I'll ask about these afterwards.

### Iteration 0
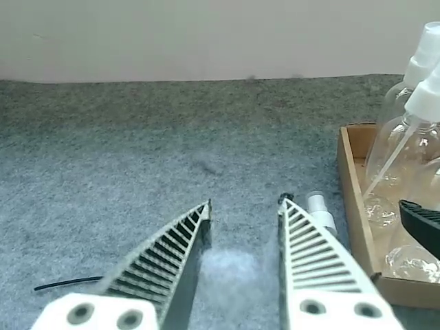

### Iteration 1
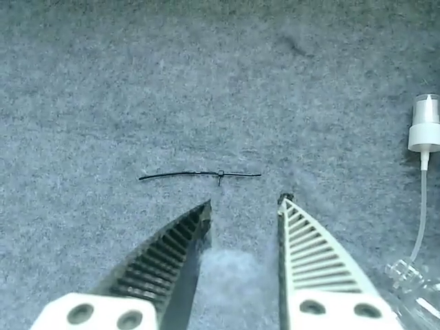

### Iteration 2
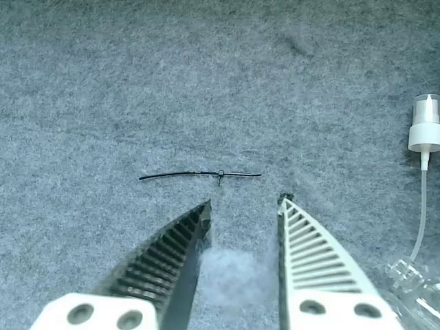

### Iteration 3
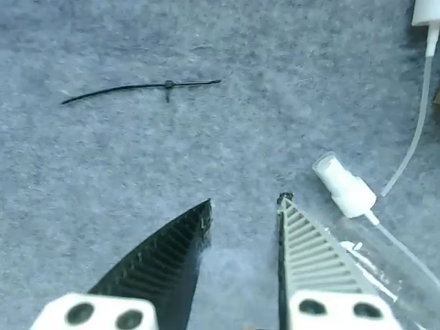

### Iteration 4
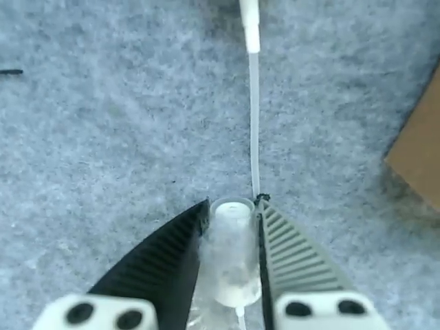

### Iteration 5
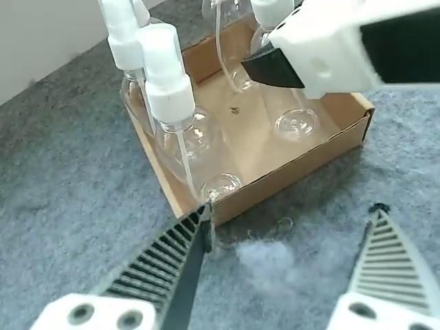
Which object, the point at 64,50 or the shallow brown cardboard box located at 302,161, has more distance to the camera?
the point at 64,50
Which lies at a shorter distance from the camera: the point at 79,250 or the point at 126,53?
the point at 126,53
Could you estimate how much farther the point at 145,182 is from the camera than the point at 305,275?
3 inches
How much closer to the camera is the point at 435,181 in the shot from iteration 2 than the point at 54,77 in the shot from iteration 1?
3 inches
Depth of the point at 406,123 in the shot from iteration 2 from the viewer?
10 inches
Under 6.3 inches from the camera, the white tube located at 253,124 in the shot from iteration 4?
yes
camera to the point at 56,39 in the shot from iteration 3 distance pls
8 inches
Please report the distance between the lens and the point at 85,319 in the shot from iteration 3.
3 inches
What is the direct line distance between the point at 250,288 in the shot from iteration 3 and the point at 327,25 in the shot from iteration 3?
8 inches
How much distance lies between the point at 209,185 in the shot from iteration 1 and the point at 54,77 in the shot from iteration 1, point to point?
8 inches
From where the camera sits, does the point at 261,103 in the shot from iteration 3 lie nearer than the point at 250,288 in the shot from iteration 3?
yes
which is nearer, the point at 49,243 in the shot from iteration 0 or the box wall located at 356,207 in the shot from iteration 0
the box wall located at 356,207 in the shot from iteration 0
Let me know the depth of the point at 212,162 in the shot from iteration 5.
8 inches
